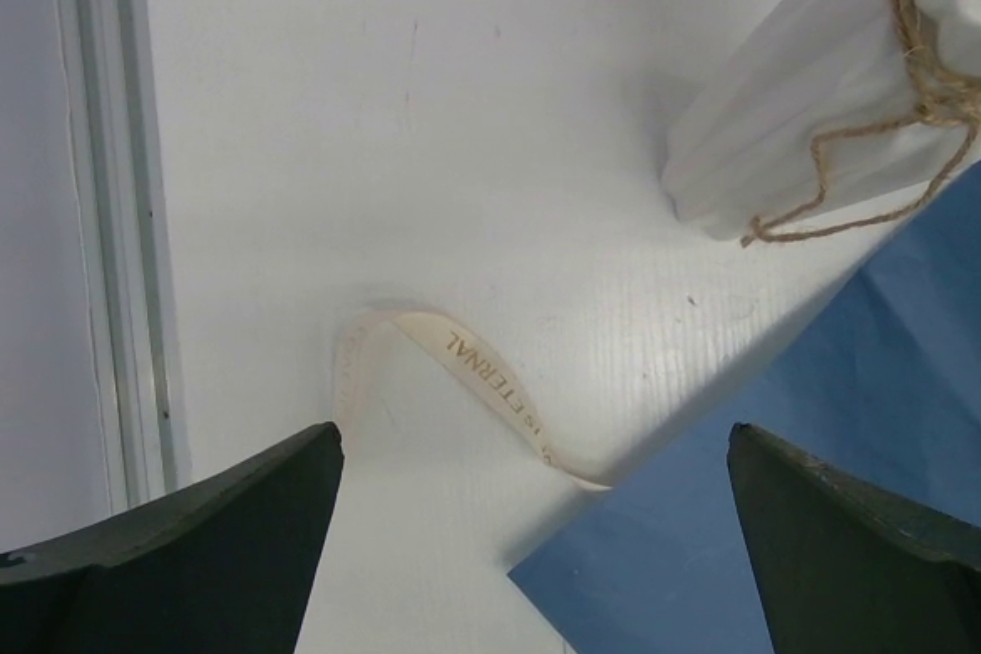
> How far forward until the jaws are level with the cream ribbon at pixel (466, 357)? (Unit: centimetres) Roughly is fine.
16
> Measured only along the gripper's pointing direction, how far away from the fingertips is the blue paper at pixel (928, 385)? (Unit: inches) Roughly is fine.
6
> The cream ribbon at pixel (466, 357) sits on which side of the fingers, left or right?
left
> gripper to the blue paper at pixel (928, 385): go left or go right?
right
